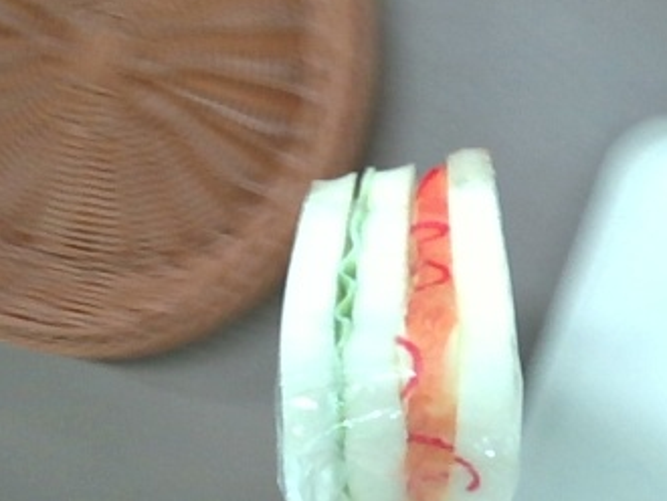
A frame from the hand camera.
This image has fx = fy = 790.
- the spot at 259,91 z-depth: 0.413 m
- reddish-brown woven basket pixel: 67,79
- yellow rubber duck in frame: no
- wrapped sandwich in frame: yes
